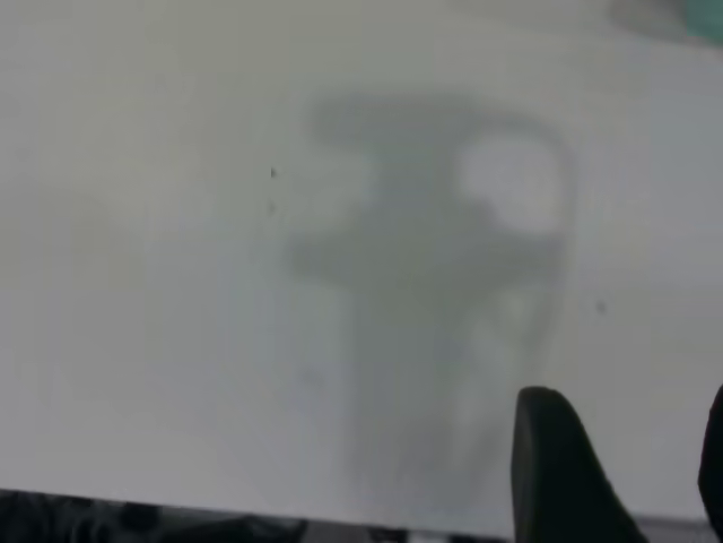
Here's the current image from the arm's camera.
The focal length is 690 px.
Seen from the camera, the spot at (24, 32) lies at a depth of 438 millimetres.
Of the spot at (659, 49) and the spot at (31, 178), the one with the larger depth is the spot at (31, 178).
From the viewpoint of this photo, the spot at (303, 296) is 444 millimetres away.
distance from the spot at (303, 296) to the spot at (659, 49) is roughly 254 millimetres
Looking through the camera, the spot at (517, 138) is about 411 millimetres away.
